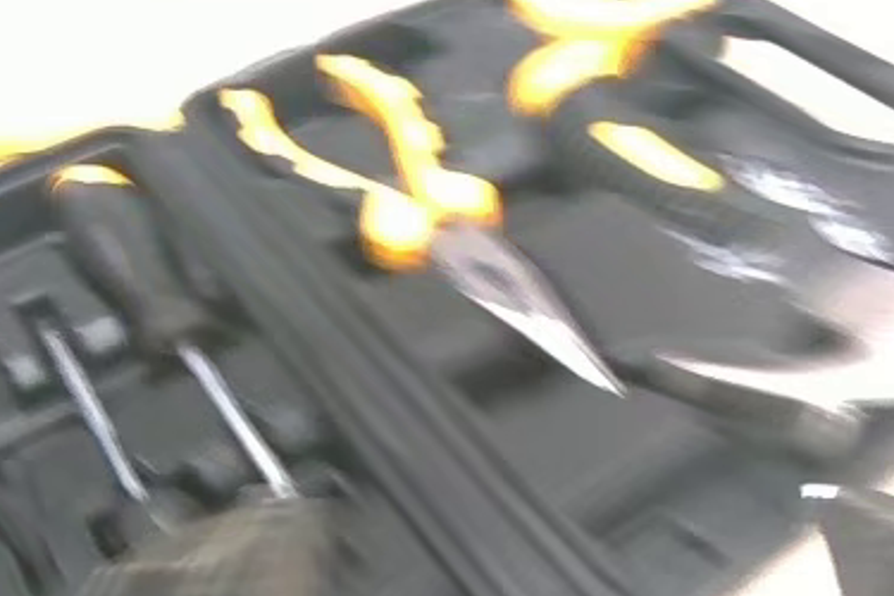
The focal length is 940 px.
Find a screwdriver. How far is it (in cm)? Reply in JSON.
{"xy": [113, 237], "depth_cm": 25.8}
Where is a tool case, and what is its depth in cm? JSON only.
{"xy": [537, 523], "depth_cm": 19.1}
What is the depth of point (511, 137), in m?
0.278
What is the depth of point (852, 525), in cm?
9.3
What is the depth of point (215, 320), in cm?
24.4
